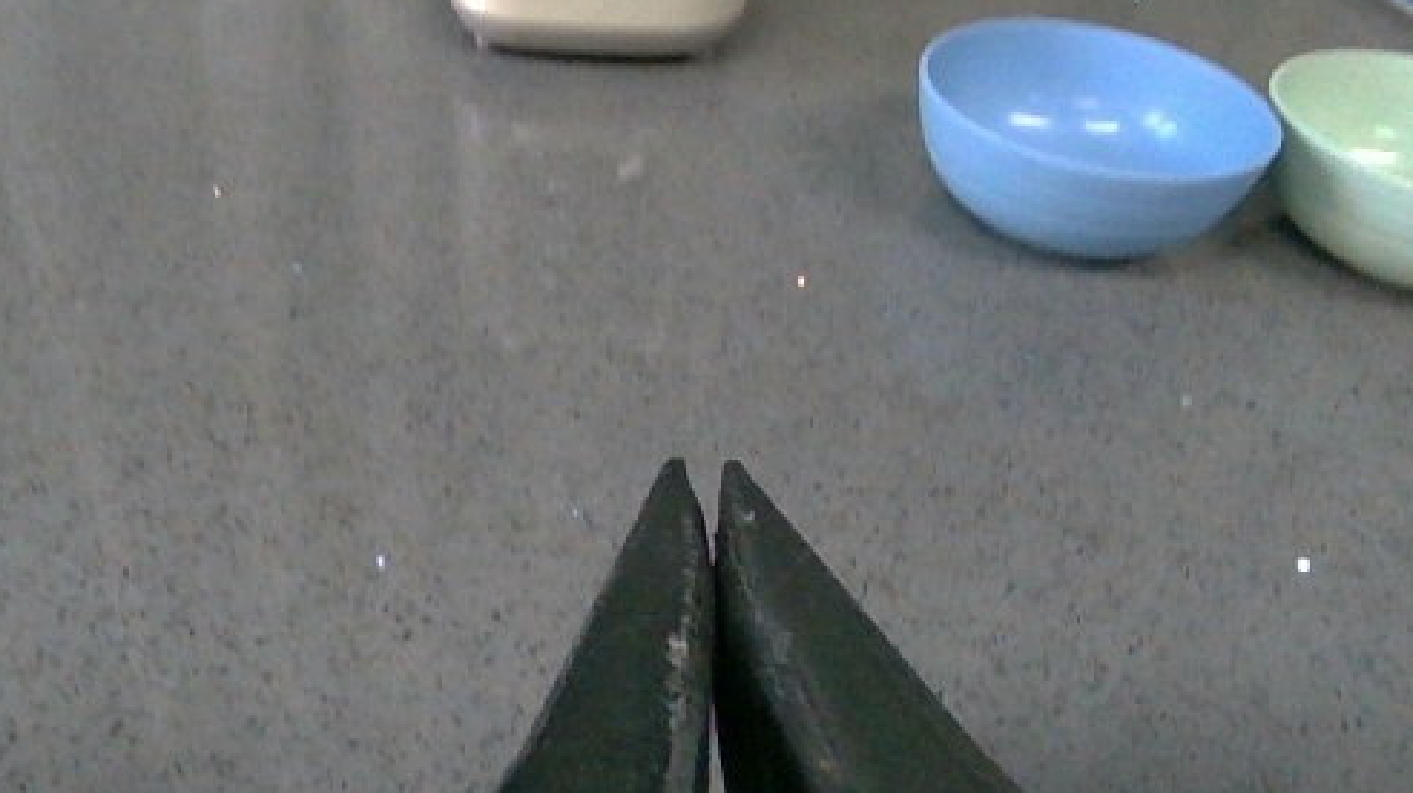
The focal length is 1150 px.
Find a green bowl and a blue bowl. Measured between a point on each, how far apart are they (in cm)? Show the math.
Green bowl: at (1405, 199), depth ≈ 40.0 cm
Blue bowl: at (1092, 142), depth ≈ 48.7 cm
Gap in the image plane ≈ 7.8 cm
Depth gap = 48.7 - 40.0 = 8.7 cm
Total distance = sqrt(gap in the image plane^2 + depth gap^2) = sqrt(7.8^2 + 8.7^2) = 11.7 cm
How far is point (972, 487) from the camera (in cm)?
34.2
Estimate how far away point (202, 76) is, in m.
0.549
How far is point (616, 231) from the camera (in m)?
0.448
